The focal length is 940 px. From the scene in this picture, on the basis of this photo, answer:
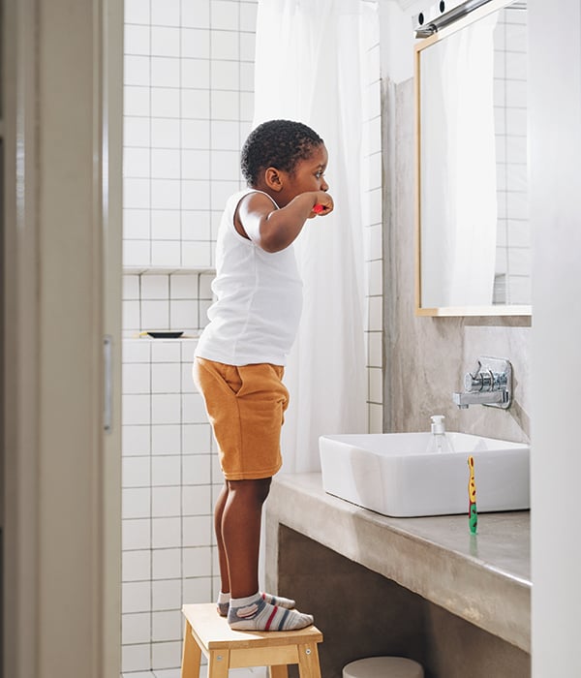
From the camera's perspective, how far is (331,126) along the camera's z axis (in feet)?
9.70

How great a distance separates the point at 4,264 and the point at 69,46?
9.8 inches

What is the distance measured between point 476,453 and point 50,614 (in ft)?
4.27

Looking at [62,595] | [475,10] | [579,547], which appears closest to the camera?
[62,595]

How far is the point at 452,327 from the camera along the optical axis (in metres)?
2.70

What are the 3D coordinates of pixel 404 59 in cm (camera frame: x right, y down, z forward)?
(36, -89, 299)

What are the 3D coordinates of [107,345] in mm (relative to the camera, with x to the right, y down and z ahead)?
(-206, 7, 1063)

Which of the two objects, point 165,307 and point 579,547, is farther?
point 165,307

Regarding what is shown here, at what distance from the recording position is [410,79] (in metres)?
2.93

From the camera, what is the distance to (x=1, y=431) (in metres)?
1.03

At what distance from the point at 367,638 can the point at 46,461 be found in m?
2.09

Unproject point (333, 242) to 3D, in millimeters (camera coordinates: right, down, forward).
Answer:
(136, -303, 2959)

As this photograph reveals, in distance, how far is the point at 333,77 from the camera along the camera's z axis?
9.71 ft

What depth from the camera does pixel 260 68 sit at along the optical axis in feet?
9.59

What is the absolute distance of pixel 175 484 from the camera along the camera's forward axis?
11.0 feet

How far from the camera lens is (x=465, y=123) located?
8.71ft

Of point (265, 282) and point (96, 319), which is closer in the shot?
point (96, 319)

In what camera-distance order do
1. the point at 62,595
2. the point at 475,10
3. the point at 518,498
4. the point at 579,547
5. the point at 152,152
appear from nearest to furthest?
the point at 62,595 < the point at 579,547 < the point at 518,498 < the point at 475,10 < the point at 152,152

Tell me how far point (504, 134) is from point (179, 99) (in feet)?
4.62

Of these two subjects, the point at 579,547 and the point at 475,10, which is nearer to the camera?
the point at 579,547

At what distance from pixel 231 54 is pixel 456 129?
3.78 ft

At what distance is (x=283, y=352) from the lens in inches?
93.0

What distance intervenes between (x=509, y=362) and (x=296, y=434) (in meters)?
0.78
